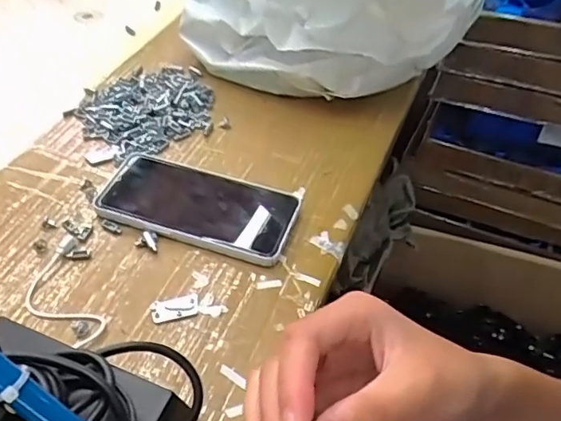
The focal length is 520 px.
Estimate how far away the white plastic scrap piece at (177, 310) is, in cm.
38.8
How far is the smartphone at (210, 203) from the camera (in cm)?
45.0
